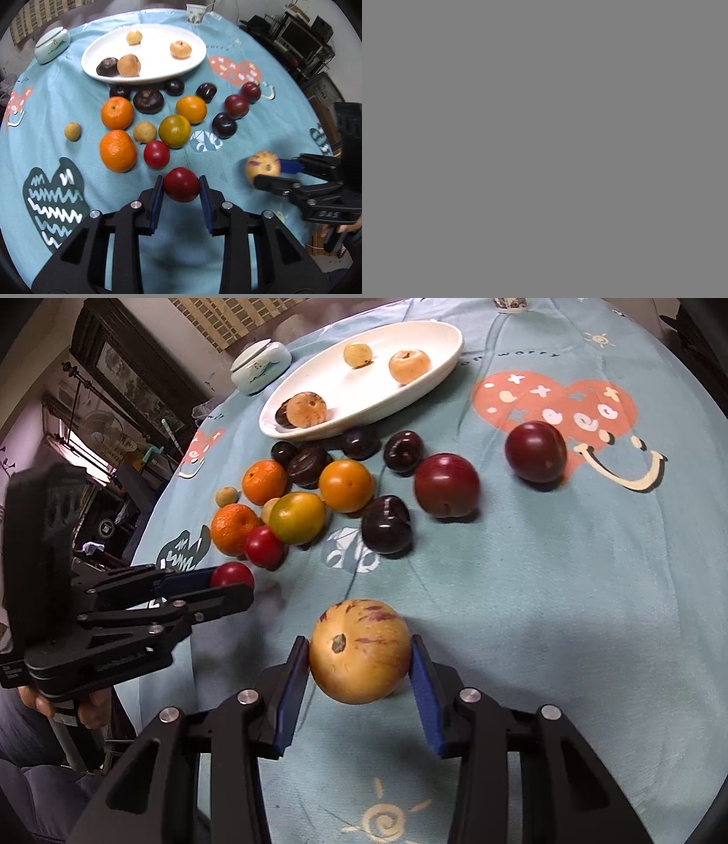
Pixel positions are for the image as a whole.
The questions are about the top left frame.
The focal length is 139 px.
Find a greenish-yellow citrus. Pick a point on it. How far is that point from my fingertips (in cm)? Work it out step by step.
Where the fingertips would meet: pixel (180, 180), depth: about 13.1 cm
Greenish-yellow citrus: pixel (174, 131), depth: about 15.2 cm
Forward = object depth - fingertip depth = 15.2 - 13.1 = 2.1 cm
Right of the fingertips: about -0.7 cm
Down from the fingertips: about -4.8 cm
Straight-line distance = sqrt(forward^2 + right^2 + down^2) = sqrt(2.1^2 + (-0.7)^2 + (-4.8)^2) = 5.3 cm
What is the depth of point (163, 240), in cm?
12.8
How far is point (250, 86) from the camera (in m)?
0.211
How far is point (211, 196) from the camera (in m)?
0.089
